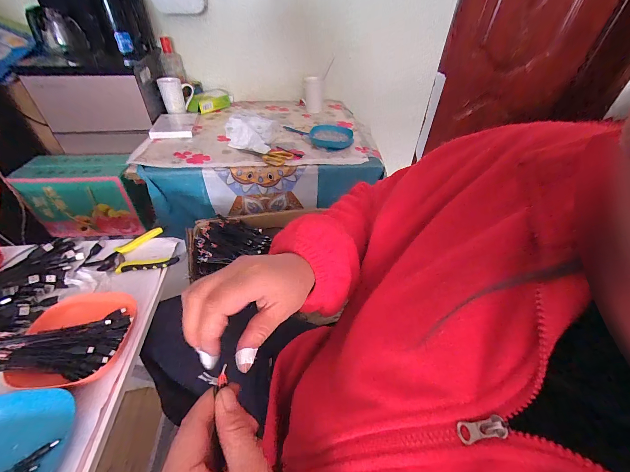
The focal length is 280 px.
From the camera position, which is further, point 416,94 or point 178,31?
point 416,94

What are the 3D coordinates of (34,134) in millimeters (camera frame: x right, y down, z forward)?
(-879, -320, 865)

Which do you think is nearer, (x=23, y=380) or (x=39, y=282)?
(x=23, y=380)

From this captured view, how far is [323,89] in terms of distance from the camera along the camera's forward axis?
114.8 cm

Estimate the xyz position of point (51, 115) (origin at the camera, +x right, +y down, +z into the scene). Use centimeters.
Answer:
(-80.4, -36.9, 84.4)

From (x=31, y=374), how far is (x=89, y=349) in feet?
0.206

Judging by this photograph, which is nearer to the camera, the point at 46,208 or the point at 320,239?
the point at 320,239

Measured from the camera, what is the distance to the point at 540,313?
0.493 feet

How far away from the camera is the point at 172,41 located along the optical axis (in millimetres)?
1008

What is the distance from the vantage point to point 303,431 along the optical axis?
0.254 metres

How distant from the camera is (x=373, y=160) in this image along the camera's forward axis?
0.829m

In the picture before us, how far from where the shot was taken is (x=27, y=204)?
85.4 cm

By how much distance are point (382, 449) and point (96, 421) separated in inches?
13.70

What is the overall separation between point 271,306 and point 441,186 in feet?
0.637

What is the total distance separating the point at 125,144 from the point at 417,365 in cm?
106.4

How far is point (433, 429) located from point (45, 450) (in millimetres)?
408

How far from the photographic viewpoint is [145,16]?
0.892 m

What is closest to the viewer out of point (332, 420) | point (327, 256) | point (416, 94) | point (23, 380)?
point (332, 420)

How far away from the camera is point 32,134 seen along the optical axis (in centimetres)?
86.4

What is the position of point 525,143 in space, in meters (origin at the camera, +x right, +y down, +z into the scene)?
(0.166, -0.073, 0.218)

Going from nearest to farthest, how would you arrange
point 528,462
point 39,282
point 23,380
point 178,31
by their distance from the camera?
point 528,462, point 23,380, point 39,282, point 178,31

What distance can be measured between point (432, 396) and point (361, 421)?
0.189 ft

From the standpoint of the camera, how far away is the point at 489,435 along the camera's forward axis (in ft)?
0.511
